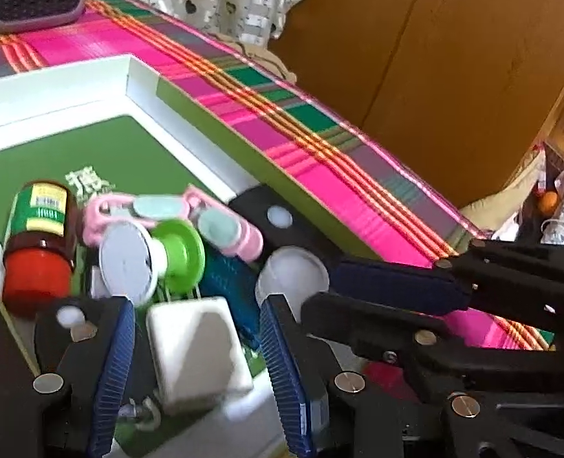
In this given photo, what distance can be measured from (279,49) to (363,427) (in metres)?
1.131

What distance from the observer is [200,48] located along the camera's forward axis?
0.374 metres

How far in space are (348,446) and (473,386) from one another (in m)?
0.055

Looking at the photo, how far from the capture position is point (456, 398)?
76mm

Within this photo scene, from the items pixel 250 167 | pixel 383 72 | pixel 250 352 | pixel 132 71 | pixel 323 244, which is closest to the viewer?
pixel 250 352

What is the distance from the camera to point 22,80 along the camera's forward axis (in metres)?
0.192

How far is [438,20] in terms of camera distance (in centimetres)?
77.4

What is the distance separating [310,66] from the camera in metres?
1.037

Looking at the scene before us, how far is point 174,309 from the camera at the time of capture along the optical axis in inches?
5.76

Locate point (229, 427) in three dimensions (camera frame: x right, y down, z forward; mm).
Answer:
(-17, 78, 141)

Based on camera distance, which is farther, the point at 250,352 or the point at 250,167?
the point at 250,167

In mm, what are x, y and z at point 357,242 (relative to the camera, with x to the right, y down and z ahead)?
(37, 7, 190)

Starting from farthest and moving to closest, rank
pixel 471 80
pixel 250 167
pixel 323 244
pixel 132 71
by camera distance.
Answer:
1. pixel 471 80
2. pixel 132 71
3. pixel 250 167
4. pixel 323 244

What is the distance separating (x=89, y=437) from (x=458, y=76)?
946mm

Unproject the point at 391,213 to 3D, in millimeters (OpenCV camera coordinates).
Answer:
(78, -10, 274)

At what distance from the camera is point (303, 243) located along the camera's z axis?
0.189 m

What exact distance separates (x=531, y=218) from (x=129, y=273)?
1130 millimetres

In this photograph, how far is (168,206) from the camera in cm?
17.4

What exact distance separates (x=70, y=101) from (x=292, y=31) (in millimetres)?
922

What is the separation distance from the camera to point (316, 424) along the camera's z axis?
0.075m

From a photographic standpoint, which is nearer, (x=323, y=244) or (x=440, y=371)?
(x=440, y=371)

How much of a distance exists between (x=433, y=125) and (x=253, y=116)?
0.733 meters

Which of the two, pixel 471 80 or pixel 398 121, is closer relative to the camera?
pixel 471 80
